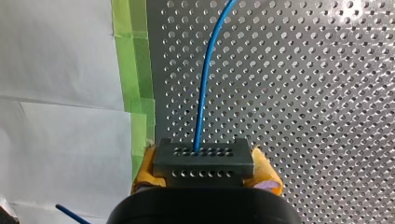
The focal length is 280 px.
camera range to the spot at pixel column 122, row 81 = 442 mm
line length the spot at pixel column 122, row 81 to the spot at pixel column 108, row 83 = 23 mm
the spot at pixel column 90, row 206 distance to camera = 561 mm
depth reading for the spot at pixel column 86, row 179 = 536 mm
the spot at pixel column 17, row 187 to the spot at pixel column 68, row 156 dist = 156 mm
